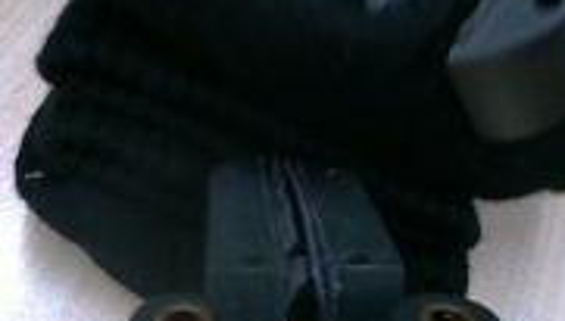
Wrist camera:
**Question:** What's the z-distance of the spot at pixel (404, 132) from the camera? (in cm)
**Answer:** Its depth is about 8.8 centimeters.

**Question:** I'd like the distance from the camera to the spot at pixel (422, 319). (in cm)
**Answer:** The spot at pixel (422, 319) sits about 6.9 centimeters away.

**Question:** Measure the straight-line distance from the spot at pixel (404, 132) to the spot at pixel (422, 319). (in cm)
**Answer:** ~2.7 centimeters

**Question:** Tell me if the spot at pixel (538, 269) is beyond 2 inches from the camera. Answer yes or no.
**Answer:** Yes

